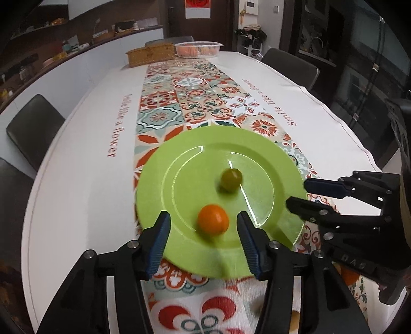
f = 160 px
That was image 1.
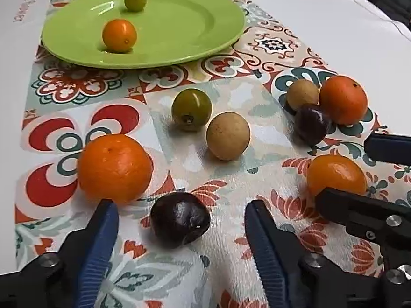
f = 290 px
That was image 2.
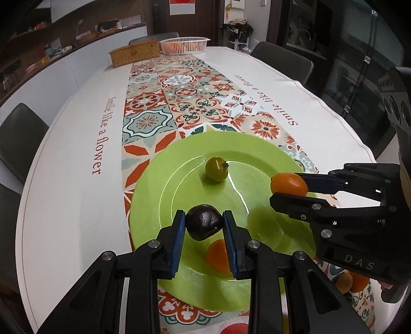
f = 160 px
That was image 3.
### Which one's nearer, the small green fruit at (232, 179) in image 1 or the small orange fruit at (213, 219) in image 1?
small orange fruit

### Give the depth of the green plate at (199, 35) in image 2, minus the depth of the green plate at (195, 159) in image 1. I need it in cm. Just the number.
5.1

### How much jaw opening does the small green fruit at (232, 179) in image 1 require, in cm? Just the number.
2.6

